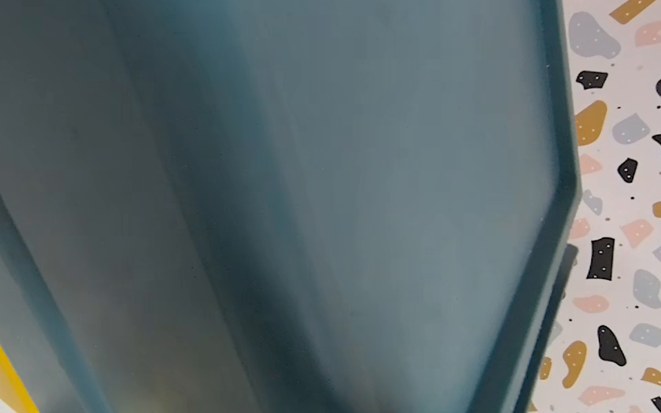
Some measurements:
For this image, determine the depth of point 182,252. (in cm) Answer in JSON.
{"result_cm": 6.4}

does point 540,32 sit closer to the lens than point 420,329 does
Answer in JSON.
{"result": false}

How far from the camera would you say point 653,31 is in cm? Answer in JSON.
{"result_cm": 65.1}

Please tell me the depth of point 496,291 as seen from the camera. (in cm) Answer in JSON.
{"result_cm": 15.5}

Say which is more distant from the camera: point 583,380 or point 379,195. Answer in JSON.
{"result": "point 583,380"}

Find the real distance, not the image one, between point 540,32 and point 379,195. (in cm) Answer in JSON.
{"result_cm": 13.8}

